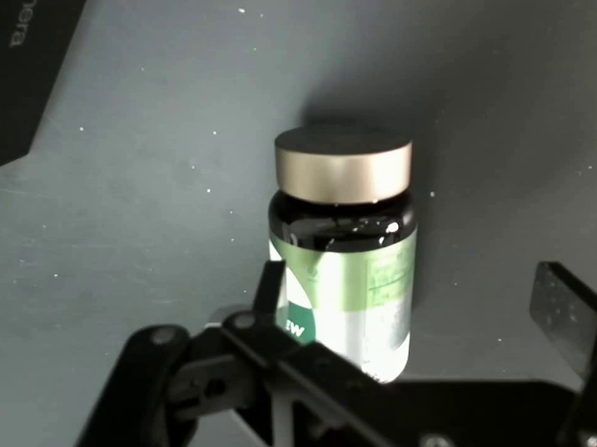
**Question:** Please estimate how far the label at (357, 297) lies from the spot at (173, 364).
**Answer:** 10.5 cm

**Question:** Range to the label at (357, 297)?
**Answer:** 19.1 cm

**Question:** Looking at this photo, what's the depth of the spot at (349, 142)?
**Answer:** 18.9 cm

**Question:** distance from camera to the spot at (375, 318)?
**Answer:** 19.9 cm

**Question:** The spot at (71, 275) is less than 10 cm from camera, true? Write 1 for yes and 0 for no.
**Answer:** 0

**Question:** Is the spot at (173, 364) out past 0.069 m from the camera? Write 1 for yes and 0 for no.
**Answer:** 1

